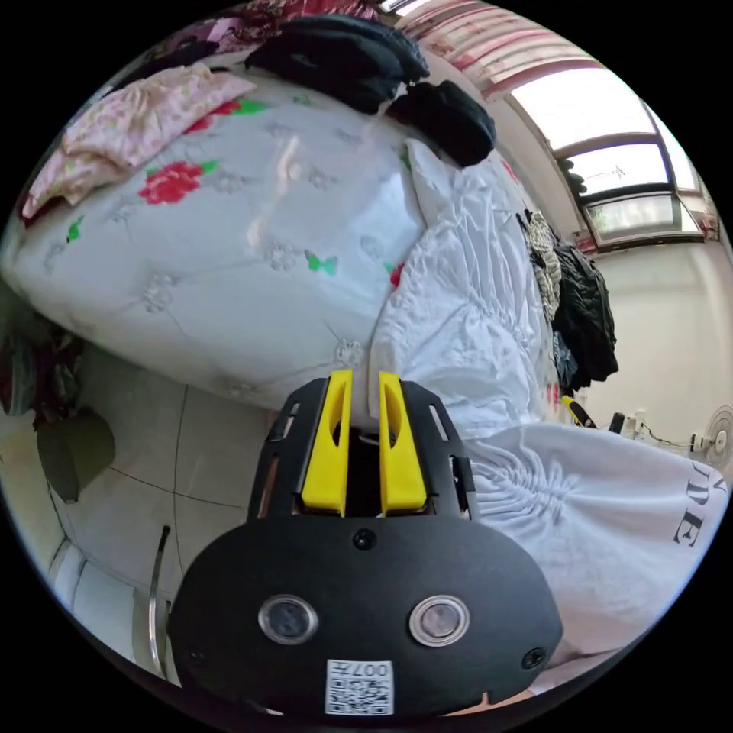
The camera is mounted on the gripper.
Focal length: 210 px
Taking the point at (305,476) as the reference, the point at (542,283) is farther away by 630 millimetres.
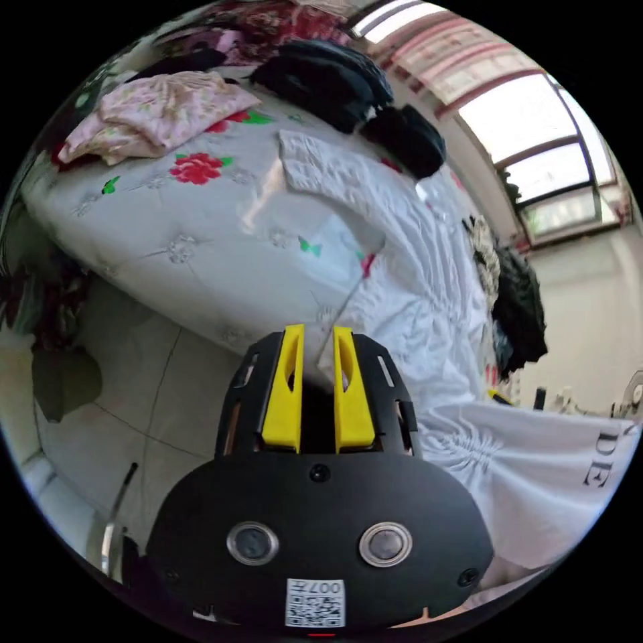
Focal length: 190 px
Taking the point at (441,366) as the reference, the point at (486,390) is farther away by 243 millimetres.
